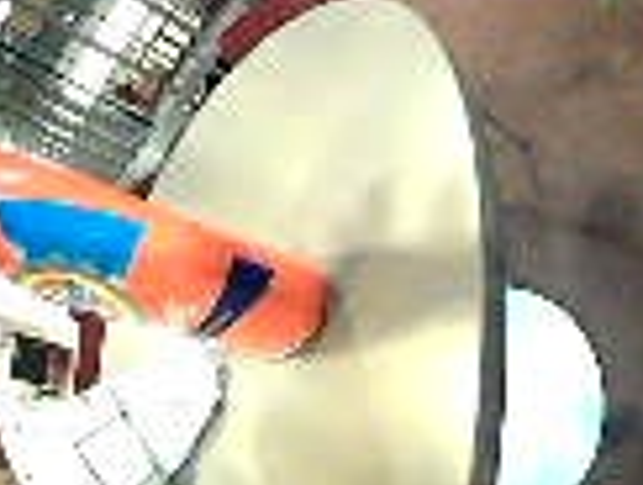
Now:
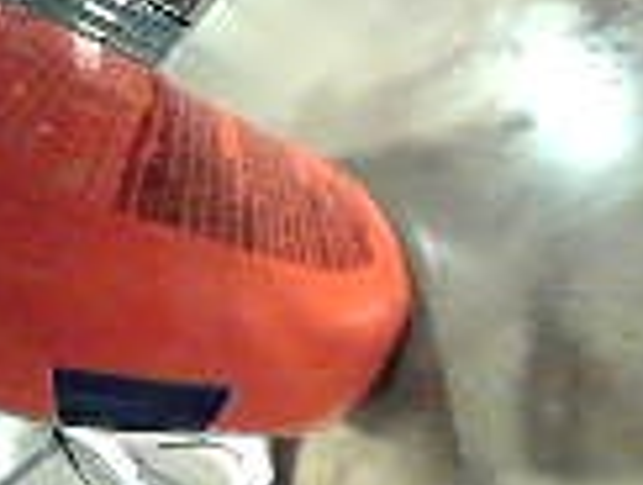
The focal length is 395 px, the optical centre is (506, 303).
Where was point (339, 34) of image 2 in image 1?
[241, 210]
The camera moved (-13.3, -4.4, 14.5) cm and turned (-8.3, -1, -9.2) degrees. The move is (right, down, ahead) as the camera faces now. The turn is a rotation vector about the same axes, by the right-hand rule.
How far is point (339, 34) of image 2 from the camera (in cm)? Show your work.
Match in image 1: (241, 210)
Lens distortion: too large to triangulate
Depth: about 13.8 cm
